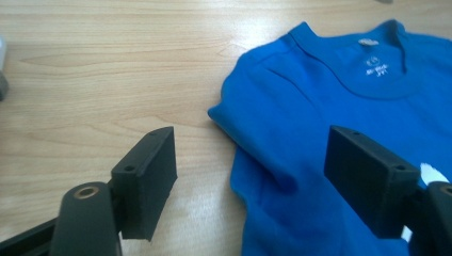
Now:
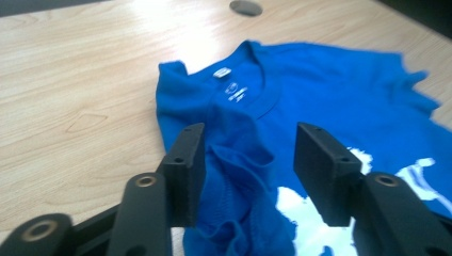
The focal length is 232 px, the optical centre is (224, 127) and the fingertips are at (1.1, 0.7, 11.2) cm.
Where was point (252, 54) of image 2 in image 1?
[394, 36]
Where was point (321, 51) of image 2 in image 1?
out of view
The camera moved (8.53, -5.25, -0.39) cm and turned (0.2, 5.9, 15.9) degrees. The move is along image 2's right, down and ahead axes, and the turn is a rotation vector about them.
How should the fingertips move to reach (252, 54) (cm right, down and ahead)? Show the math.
Match in image 1: (394, 36)
Lens distortion: small
With the camera's turn undone = (394, 36) rotated by (-0.2, -5.9, -15.9) degrees = (331, 5)
Parallax in x = 331 - 252 = 79 px
Pixels from centre = 331 - 224 = 107 px
Depth = (focal length * move right - pixels from centre * move ahead) / parallax = (232 * 8.53 - 107 * (-0.39)) / 79 = (1978.96 - (-41.73)) / 79 = 2020.69 / 79 = 25.6 cm
Right of the camera = (x - centre x) * depth / focal length = (252 - 224) * 25.6 / 232 = 3.1 cm
Down from the camera = (y - centre y) * depth / focal length = (54 - 127) * 25.6 / 232 = -8.1 cm
From the fingertips = (right, down, depth) - fingertips = (3.1, -8.1, 25.6) - (1.1, 0.7, 11.2) = (2.0, -8.8, 14.4) cm
Would the fingertips close on that exact spot? no
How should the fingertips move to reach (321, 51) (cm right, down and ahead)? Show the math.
Match in image 1: out of view, so can't triangulate
Depth by eye ≈ 27.4 cm
Right of the camera = (x - centre x) * depth / focal length = (321 - 224) * 27.4 / 232 = 11.5 cm
Down from the camera = (y - centre y) * depth / focal length = (51 - 127) * 27.4 / 232 = -9.0 cm
From the fingertips = (right, down, depth) - fingertips = (11.5, -9.0, 27.4) - (1.1, 0.7, 11.2) = (10.4, -9.7, 16.2) cm
Would the fingertips close on that exact spot? no
